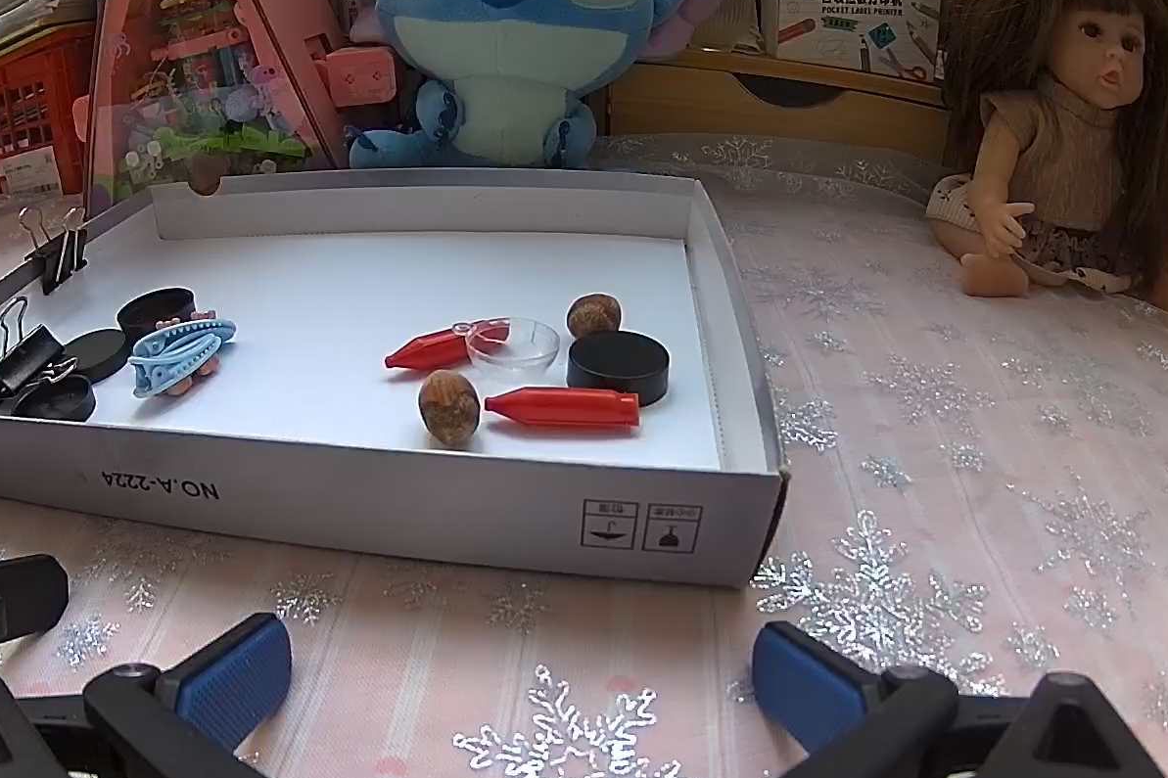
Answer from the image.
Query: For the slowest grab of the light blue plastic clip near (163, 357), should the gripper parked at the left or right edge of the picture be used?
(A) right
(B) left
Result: (A)
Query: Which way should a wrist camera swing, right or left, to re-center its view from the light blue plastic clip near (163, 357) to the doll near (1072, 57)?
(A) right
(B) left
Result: (A)
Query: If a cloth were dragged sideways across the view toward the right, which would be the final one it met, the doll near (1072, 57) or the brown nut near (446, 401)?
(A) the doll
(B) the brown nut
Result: (A)
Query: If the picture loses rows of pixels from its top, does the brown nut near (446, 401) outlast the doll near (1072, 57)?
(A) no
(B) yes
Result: (B)
